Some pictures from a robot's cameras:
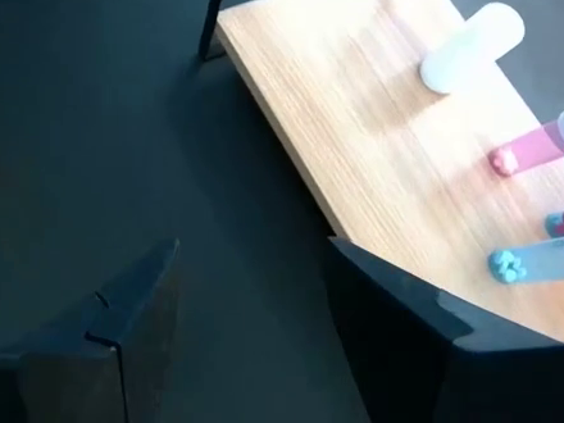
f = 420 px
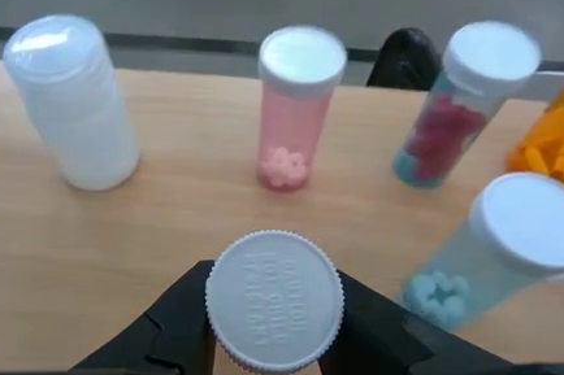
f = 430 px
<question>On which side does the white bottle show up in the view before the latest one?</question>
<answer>right</answer>
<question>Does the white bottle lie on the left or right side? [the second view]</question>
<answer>left</answer>
